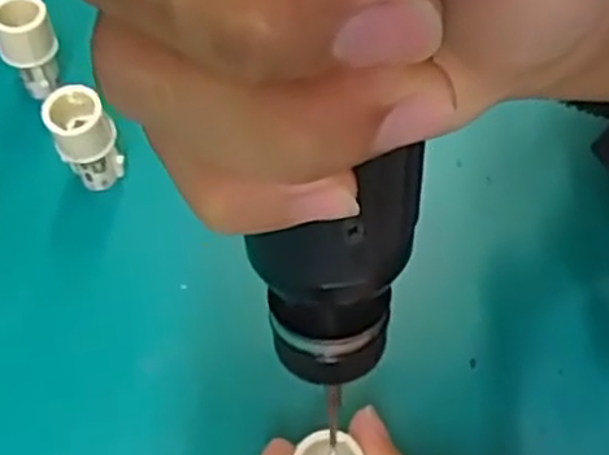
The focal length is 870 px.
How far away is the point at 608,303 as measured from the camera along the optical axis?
284 millimetres

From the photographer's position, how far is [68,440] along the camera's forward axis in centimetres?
27.5

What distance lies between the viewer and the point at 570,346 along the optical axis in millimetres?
281

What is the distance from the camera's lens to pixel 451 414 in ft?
0.905

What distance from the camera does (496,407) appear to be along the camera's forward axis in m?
0.276

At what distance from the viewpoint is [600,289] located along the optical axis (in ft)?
0.934

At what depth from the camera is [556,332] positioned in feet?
0.927

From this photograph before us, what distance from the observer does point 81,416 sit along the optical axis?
0.912 ft

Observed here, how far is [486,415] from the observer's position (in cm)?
27.5
